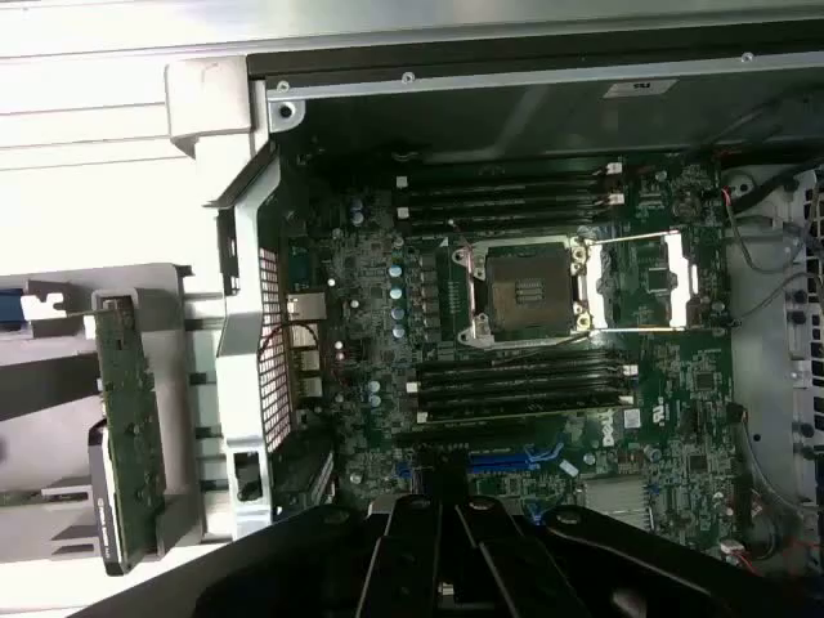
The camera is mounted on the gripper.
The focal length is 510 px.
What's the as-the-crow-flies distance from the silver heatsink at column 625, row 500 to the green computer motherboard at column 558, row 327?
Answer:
131mm
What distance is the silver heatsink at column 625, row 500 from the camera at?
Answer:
356mm
